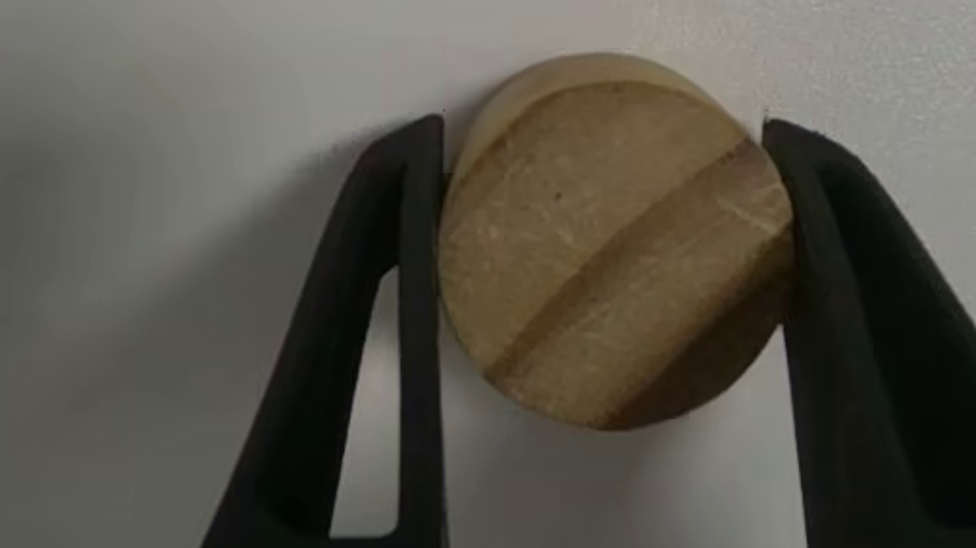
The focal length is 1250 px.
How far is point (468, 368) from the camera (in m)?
0.133
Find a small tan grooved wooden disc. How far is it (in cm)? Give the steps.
Location: (620, 214)
Endpoints: (566, 422), (667, 71)
Span in pixels = √((667 − 566)² + (422 − 71)²) = 365 px
Physical span ≈ 3.3 cm
Depth = focal length × physical span / span in pixels = 1250 × 3.3 / 365 = 11.3 cm
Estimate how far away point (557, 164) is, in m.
0.108
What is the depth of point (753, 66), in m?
0.127
